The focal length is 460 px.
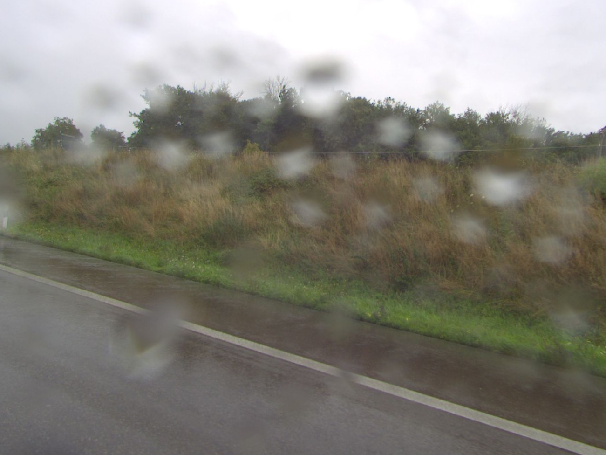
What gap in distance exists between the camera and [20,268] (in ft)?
32.8

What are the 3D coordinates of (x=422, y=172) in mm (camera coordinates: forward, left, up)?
(17875, -4717, 2072)

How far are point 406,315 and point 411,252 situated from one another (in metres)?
3.99

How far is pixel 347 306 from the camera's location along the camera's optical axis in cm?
947

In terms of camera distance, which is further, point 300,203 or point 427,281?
point 300,203

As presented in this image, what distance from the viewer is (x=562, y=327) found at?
31.6ft

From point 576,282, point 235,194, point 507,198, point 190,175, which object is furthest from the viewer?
point 190,175

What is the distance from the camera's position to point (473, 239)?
40.8 ft

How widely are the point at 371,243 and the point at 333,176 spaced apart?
235 inches

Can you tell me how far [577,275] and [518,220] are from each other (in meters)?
2.87

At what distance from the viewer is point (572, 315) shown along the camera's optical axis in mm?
9907

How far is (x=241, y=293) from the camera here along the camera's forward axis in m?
10.9

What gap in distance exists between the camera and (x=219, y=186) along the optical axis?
20.2 meters

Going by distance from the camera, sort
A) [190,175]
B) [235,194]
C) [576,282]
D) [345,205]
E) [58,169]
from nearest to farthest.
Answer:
1. [576,282]
2. [345,205]
3. [235,194]
4. [190,175]
5. [58,169]

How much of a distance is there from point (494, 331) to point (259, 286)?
5155mm

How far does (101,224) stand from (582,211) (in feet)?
59.1

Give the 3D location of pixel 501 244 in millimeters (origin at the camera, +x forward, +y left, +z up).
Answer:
(12397, -5477, -469)

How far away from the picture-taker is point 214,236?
16.5 metres

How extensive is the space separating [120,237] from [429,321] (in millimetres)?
13771

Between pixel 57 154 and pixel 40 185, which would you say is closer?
pixel 40 185

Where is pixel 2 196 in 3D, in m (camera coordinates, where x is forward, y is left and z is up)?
(26.61, 16.76, 1.67)

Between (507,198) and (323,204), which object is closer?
(507,198)

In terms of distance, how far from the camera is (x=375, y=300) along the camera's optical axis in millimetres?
11301
